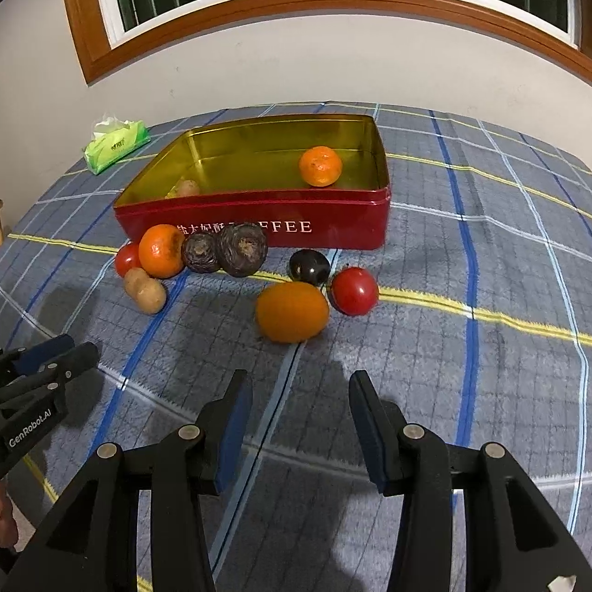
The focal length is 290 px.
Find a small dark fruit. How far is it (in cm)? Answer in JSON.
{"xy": [241, 244], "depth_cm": 18.7}
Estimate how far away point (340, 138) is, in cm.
29.3
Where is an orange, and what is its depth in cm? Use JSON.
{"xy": [320, 167], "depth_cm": 23.6}
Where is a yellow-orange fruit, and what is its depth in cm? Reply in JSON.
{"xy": [292, 311], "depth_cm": 14.9}
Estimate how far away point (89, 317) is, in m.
0.197
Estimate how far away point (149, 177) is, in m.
0.250
